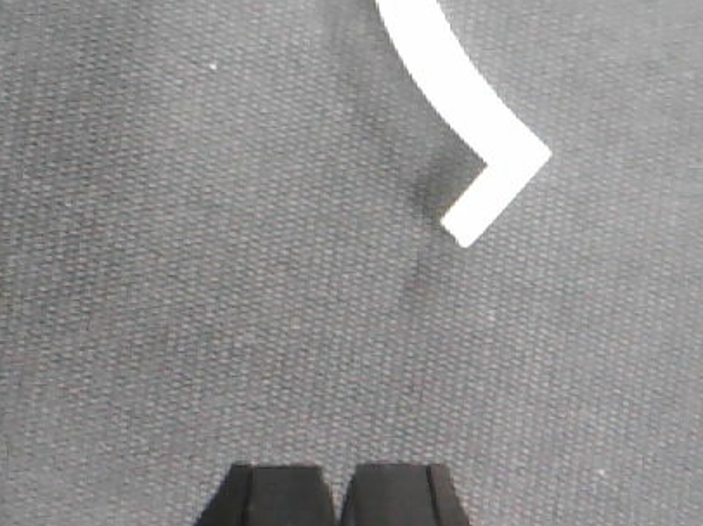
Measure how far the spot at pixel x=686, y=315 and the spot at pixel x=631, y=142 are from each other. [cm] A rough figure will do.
About 4 centimeters.
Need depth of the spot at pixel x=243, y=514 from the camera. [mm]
About 94 millimeters.
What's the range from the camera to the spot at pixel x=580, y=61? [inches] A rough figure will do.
About 8 inches.
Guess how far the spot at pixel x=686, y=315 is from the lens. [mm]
About 213 millimeters.
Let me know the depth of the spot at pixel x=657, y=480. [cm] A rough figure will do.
About 21 centimeters.
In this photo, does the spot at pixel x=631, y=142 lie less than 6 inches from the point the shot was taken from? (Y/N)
N.
